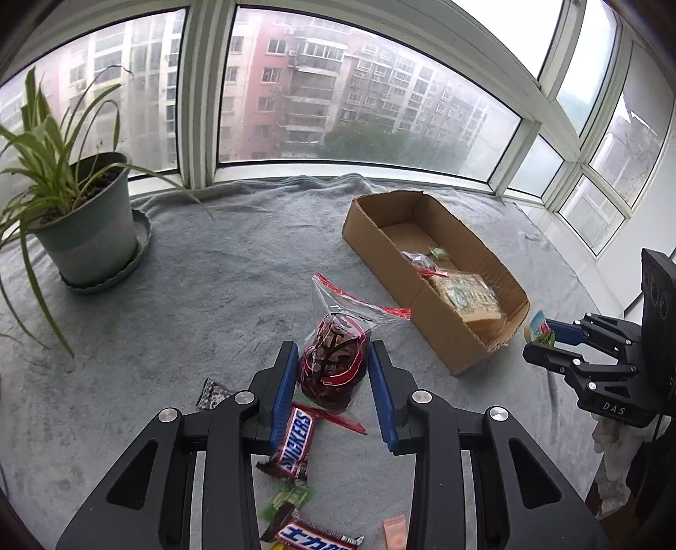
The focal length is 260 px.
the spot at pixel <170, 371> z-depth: 7.7 inches
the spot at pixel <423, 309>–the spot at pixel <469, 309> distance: 2.5 inches
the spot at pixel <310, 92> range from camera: 14.2 inches
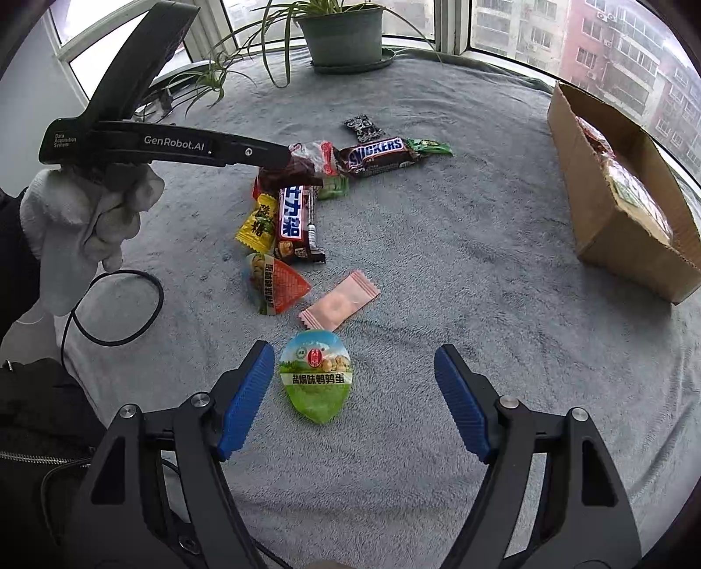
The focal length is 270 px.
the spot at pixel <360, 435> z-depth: 5.2 inches
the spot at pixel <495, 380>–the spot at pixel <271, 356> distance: 4.9 inches
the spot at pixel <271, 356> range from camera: 4.3 inches
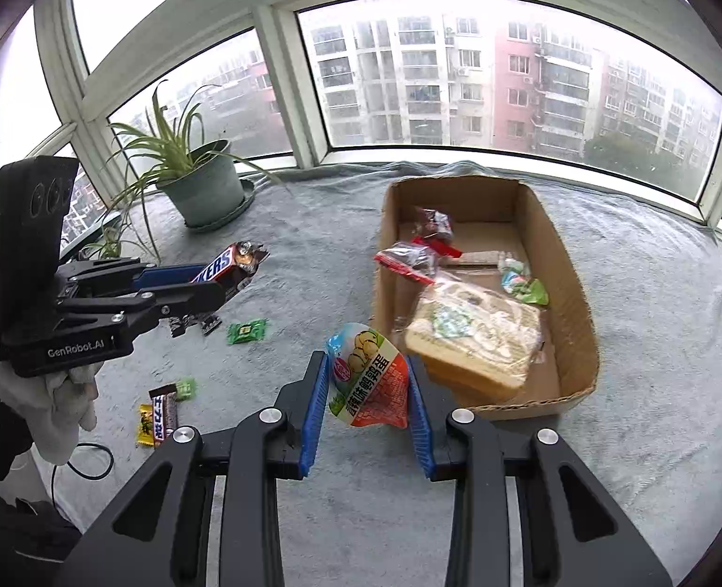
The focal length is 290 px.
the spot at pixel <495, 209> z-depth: 12.9 inches
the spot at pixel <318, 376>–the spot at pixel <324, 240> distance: 11.6 inches
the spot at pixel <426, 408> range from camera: 3.3 inches
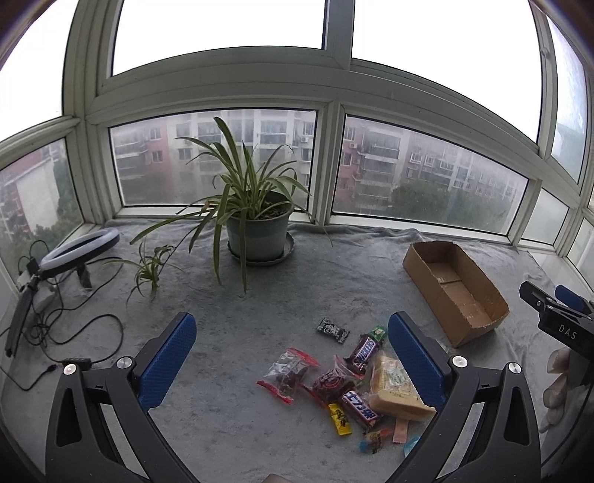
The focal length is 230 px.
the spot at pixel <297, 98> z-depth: 17.1 inches
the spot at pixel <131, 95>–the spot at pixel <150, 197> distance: 13.5 inches
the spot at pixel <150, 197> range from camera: 24.8 inches
